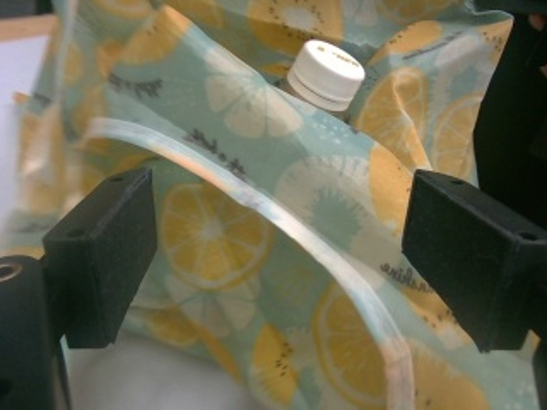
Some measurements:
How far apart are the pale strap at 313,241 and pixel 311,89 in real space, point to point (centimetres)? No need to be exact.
7

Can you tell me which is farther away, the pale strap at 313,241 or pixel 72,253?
pale strap at 313,241

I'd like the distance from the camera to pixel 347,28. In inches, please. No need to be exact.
7

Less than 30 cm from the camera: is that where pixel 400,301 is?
Yes

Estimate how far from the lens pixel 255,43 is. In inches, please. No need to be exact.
7

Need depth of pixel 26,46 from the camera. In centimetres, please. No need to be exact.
34

